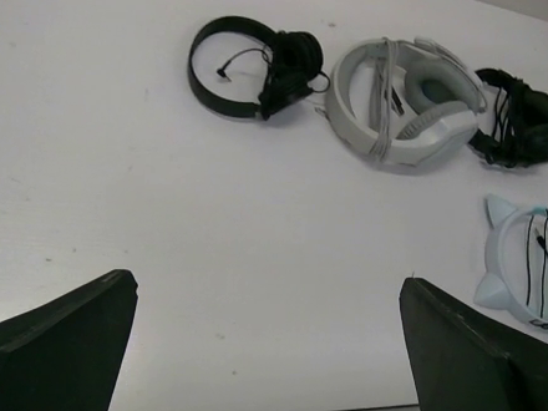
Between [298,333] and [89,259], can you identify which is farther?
[298,333]

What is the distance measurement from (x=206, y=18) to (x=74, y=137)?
0.839 feet

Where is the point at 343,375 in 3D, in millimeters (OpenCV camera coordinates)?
(79, 193, 544)

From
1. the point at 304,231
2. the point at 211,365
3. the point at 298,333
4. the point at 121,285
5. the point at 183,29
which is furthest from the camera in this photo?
the point at 183,29

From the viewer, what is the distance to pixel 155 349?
488 mm

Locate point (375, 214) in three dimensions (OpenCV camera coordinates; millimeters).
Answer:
(134, 13, 645)

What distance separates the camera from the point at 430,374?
0.384 ft

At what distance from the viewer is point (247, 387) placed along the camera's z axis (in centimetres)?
50.3

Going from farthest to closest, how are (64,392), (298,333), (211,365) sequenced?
(298,333) → (211,365) → (64,392)

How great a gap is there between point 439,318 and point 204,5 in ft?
2.166

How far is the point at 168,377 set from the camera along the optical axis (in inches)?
18.94

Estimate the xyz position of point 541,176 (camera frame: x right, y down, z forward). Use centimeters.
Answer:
(44.0, -4.8, 79.3)

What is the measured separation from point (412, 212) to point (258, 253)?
23.7cm

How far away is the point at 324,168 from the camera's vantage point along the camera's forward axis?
0.646 meters

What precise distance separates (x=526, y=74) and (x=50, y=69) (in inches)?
30.93

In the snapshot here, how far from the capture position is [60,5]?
606mm

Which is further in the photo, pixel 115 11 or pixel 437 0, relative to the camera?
pixel 437 0

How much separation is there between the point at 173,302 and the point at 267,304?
104 mm

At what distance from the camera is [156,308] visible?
504 mm

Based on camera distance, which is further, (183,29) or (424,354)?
(183,29)

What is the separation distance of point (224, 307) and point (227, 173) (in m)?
0.162

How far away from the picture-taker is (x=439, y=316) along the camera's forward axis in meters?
0.111

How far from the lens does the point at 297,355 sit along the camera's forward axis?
535 millimetres
